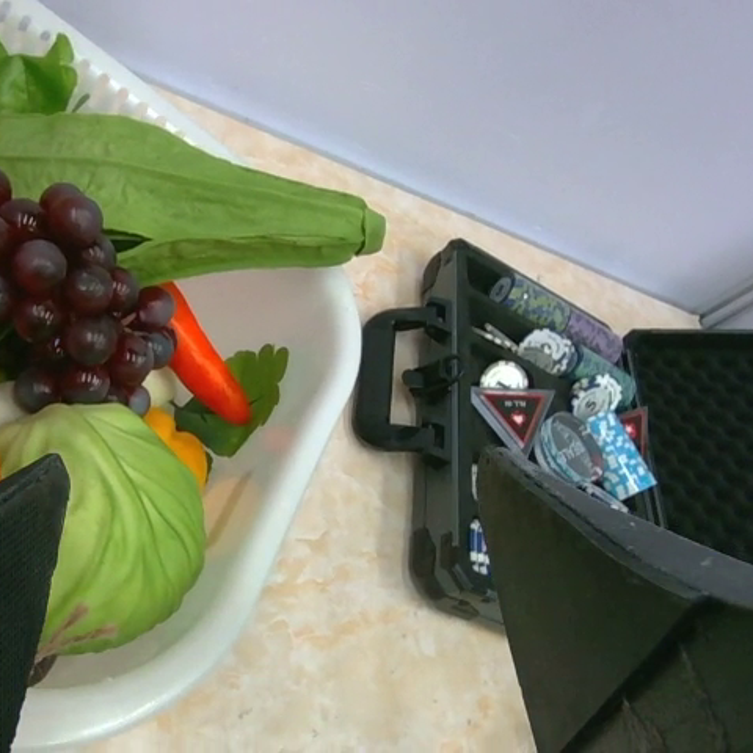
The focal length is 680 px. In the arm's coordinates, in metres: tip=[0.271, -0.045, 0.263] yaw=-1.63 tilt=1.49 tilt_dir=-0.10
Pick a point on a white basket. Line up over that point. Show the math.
White basket: at (286, 306)
Where the gripper would land: (121, 603)
Offset right in the picture ≈ 0.071 m
Offset up in the picture ≈ 0.172 m
Picture right, in the arm's axes = (cos(yaw), sin(yaw)) = (cos(-1.63), sin(-1.63)) = (-0.059, -0.998)
Picture up, in the arm's axes = (-sin(yaw), cos(yaw)) = (0.998, -0.059)
Move = offset right × picture right + offset up × picture up = 0.071 × (-0.059, -0.998) + 0.172 × (0.998, -0.059) = (0.167, -0.081) m
Goal = tip + move = (0.271, -0.045) + (0.167, -0.081) = (0.438, -0.126) m
Length of the move = √(0.167² + (-0.081)²) = 0.186 m
Lined up before moving (within 0.02 m)? 0.186 ≥ 0.02, so no
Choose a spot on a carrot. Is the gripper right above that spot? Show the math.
Carrot: at (198, 364)
Where the gripper would land: (121, 603)
Offset right in the picture ≈ 0.038 m
Offset up in the picture ≈ 0.149 m
Picture right, in the arm's axes = (cos(yaw), sin(yaw)) = (cos(-1.63), sin(-1.63)) = (-0.059, -0.998)
Picture up, in the arm's axes = (-sin(yaw), cos(yaw)) = (0.998, -0.059)
Move = offset right × picture right + offset up × picture up = 0.038 × (-0.059, -0.998) + 0.149 × (0.998, -0.059) = (0.146, -0.047) m
Goal = tip + move = (0.271, -0.045) + (0.146, -0.047) = (0.417, -0.092) m
Length of the move = √(0.146² + (-0.047)²) = 0.153 m
Lined up (within 0.02 m)? 0.153 ≥ 0.02, so no
